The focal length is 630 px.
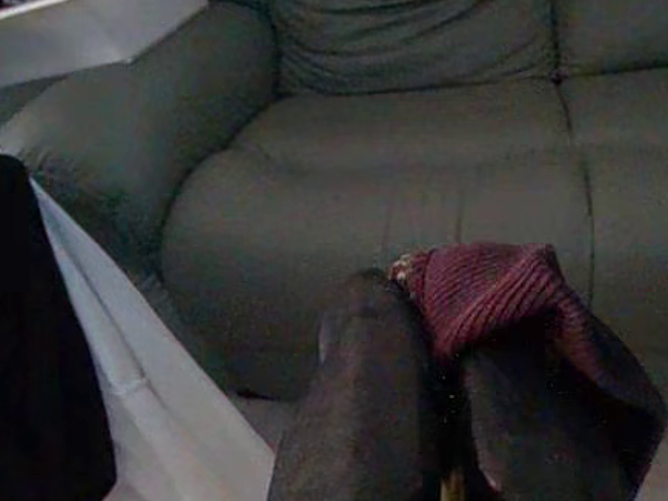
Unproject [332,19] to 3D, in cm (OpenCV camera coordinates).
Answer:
(-0.1, -37.6, 103.0)

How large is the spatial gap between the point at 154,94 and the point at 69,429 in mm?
493

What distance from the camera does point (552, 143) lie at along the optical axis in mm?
812

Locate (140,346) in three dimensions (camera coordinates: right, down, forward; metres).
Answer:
(-0.175, 0.088, 0.579)

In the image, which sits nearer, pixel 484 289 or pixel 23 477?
pixel 484 289

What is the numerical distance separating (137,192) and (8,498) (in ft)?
1.257

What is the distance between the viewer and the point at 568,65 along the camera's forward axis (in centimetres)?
100.2

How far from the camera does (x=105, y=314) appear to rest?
0.549 metres

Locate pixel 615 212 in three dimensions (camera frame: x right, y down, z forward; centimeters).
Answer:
(31.4, -4.2, 67.7)

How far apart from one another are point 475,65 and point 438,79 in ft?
0.207

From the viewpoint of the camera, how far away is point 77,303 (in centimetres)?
53.1

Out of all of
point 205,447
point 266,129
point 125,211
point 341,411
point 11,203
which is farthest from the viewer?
point 266,129

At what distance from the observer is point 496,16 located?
0.998 metres

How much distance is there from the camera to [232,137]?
38.39 inches

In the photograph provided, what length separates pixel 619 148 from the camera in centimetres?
77.6

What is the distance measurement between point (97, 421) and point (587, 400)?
1.894 ft

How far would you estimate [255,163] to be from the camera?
885 mm

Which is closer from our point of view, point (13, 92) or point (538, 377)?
point (538, 377)

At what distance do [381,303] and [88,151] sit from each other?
0.784 meters

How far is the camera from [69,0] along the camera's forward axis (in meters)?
0.842

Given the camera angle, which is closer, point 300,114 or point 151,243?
point 151,243

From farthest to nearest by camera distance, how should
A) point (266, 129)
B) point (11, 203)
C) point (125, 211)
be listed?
point (266, 129)
point (125, 211)
point (11, 203)

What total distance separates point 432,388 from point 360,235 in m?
0.691
